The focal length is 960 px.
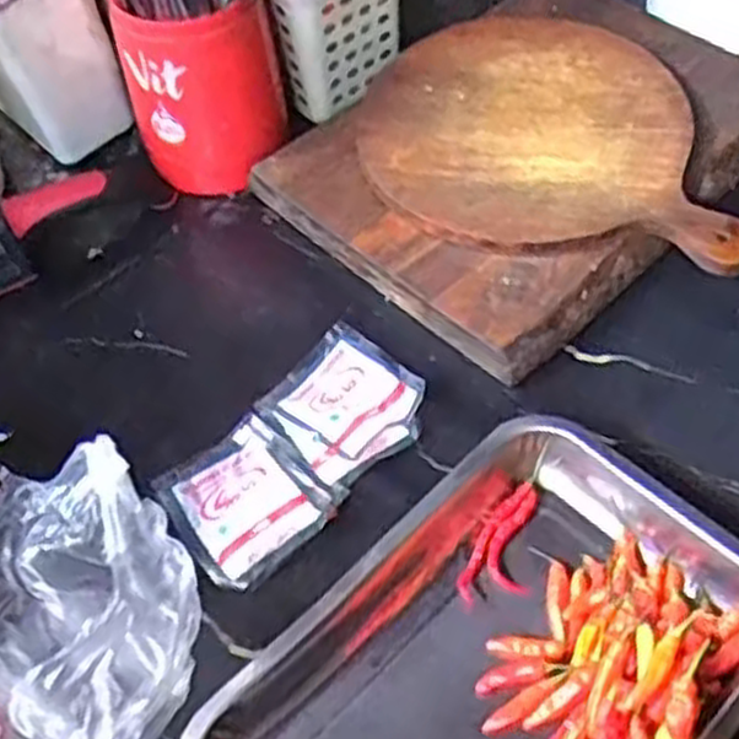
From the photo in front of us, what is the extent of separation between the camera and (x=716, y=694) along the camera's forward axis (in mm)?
507

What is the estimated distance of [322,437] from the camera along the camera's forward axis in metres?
0.637

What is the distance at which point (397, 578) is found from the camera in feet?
1.932

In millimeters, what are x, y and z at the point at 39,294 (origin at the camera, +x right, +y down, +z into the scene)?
(-259, -60, 768)

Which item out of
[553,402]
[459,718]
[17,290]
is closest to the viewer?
[459,718]

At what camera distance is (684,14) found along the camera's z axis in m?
0.845

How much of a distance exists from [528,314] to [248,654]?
0.926 ft

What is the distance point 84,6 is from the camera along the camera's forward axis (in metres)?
0.742

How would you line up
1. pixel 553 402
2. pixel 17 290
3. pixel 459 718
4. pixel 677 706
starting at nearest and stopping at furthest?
pixel 677 706, pixel 459 718, pixel 553 402, pixel 17 290

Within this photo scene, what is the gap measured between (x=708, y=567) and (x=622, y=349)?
173mm

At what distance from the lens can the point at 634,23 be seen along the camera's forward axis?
83.9 cm

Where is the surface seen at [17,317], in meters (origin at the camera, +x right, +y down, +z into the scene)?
(-0.271, -0.041, 0.754)

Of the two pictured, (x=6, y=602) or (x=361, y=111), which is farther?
(x=361, y=111)

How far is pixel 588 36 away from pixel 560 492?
1.356ft

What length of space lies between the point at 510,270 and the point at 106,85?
37.9cm

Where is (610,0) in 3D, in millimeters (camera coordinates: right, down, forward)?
(222, -340, 859)

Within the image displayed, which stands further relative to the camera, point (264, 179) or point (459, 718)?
point (264, 179)

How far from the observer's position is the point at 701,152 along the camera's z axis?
73.8cm

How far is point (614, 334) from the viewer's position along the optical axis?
674 millimetres

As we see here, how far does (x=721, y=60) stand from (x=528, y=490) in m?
0.443

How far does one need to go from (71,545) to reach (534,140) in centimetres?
44.6

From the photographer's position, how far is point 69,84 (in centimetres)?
77.7

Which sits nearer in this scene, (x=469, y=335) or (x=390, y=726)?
(x=390, y=726)
